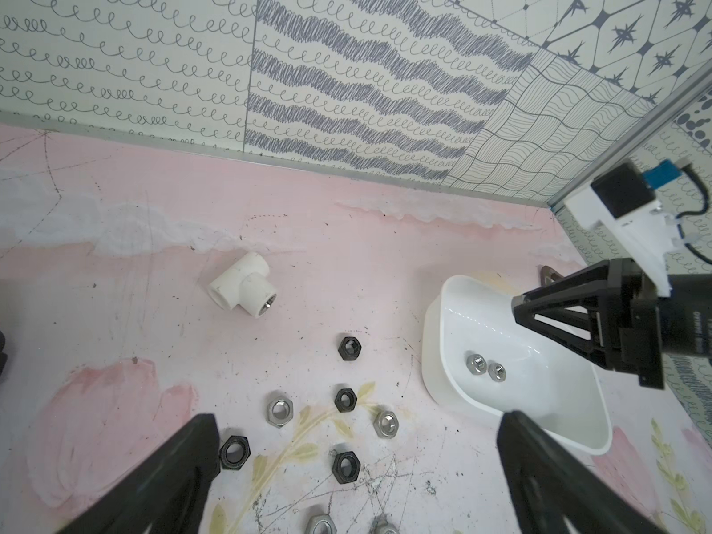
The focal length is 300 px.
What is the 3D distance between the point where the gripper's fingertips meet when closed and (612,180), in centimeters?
24.3

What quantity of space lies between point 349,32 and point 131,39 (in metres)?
0.258

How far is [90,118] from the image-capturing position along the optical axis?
40.1 cm

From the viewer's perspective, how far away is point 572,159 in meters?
0.678

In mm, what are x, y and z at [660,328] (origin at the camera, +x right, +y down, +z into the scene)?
(228, 43, 221)

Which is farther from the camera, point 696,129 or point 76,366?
point 696,129

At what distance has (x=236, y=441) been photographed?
0.878 ft

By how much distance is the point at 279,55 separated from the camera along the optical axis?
1.264 feet

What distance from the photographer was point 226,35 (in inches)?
14.06

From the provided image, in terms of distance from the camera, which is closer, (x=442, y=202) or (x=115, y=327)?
(x=115, y=327)

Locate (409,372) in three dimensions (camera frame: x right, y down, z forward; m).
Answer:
(0.066, 0.121, 0.369)

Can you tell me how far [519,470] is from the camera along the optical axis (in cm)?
8.8

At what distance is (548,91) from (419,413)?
21.61 inches

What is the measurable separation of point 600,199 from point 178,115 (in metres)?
0.501

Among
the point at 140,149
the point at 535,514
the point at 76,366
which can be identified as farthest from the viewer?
the point at 140,149

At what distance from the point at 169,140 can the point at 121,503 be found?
49.4 centimetres

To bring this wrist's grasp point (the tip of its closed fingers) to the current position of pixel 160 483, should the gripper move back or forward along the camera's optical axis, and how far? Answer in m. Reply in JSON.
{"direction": "back", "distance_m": 0.026}

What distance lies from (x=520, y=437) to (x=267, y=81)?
0.461m

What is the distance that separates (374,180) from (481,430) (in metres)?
0.415

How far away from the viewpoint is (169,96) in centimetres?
39.9

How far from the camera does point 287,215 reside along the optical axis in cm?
43.2

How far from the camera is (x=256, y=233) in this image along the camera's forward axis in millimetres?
397

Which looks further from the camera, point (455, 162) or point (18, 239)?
point (455, 162)

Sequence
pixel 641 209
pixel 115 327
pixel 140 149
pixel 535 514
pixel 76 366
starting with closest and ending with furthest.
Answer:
pixel 535 514
pixel 641 209
pixel 76 366
pixel 115 327
pixel 140 149

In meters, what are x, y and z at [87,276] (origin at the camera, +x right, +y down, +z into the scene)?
(-0.266, 0.008, 0.300)

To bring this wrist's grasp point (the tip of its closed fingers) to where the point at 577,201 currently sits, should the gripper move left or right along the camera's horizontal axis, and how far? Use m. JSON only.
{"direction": "right", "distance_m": 0.175}

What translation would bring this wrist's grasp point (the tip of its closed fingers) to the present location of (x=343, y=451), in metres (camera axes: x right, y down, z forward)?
(-0.013, 0.121, 0.202)
